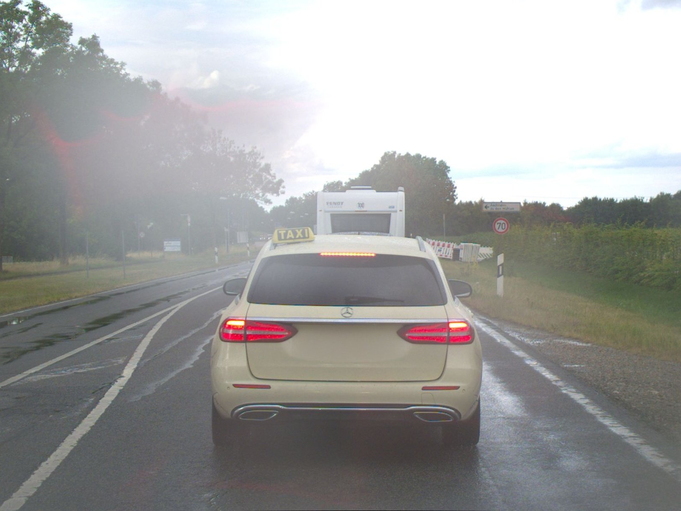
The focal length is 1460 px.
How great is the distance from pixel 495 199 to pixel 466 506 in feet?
146

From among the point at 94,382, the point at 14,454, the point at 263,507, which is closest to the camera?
the point at 263,507

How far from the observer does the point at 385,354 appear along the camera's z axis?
910 centimetres

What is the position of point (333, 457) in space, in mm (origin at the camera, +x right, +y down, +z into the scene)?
(-45, 1251, 9102)

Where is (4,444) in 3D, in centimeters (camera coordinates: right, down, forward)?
(-236, 132, 1029)

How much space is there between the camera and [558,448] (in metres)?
10.1

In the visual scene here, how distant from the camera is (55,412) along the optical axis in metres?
12.1

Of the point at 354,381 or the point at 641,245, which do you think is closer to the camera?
the point at 354,381

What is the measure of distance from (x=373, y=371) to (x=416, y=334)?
1.16 ft

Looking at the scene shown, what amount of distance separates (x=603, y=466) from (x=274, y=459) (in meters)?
2.13

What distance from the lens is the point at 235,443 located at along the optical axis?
9.09m

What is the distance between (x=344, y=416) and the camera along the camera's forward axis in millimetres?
8896

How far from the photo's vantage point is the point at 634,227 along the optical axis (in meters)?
43.3

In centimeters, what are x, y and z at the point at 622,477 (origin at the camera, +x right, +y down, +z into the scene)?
(171, 134, 883)

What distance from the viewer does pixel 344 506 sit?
8617 mm

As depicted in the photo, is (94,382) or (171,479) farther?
(94,382)

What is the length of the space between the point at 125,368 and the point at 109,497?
25.6 ft

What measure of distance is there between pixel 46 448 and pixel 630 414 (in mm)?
4841

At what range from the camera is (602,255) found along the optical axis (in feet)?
159

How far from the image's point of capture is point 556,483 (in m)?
8.87

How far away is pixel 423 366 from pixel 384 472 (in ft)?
2.26

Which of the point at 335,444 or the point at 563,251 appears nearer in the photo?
the point at 335,444

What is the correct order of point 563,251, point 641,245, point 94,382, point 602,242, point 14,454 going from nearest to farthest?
point 14,454 → point 94,382 → point 641,245 → point 602,242 → point 563,251
